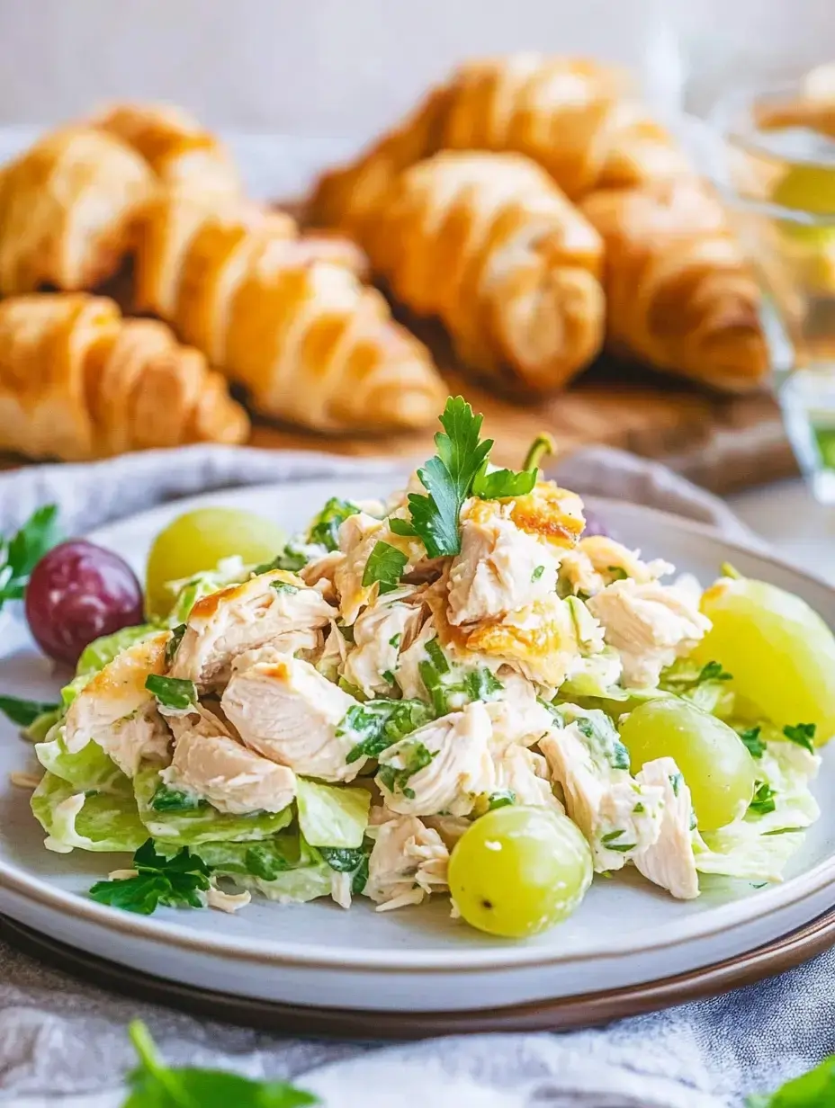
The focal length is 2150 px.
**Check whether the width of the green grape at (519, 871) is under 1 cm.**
no

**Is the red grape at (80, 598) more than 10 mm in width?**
yes

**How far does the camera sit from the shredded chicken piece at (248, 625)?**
It's 37.0 cm away.

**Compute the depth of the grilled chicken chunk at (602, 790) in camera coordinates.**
It's roughly 35.9 cm from the lens.

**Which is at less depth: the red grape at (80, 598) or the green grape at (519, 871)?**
The green grape is closer to the camera.

